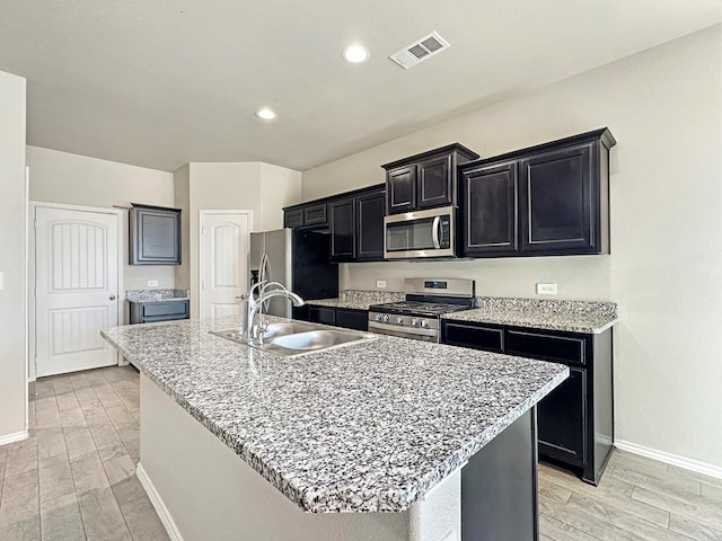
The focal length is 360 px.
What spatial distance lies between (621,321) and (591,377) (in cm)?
66

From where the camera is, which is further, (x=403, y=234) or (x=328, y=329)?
(x=403, y=234)

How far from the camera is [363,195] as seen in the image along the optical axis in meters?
3.82

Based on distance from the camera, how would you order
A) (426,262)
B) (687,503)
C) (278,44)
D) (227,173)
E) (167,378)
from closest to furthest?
(167,378) → (687,503) → (278,44) → (426,262) → (227,173)

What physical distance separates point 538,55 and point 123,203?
16.6 ft

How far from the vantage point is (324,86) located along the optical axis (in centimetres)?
291

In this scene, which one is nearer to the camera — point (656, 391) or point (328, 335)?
point (328, 335)

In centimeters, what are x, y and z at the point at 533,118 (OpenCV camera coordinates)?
(140, -123, 296)

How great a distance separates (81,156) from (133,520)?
4.49m

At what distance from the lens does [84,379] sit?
13.6 feet

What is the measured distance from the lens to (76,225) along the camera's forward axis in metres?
4.43

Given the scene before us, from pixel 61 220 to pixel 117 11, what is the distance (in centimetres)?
326

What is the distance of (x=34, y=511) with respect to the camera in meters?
1.89

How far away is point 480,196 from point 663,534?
7.28 feet

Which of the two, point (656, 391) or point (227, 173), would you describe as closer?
point (656, 391)

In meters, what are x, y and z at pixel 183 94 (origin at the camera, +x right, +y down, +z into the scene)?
(-1.48, -1.47, 3.02)

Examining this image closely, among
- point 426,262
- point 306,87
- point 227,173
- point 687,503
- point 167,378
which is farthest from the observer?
point 227,173

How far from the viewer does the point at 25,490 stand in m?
2.06

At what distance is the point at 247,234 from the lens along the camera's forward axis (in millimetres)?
4801

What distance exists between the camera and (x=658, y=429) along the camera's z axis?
2365 mm

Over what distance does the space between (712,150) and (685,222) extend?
1.46 ft

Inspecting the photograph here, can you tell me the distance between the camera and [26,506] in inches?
75.7

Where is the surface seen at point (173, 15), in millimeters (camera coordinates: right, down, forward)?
(-1080, -1470, 2094)
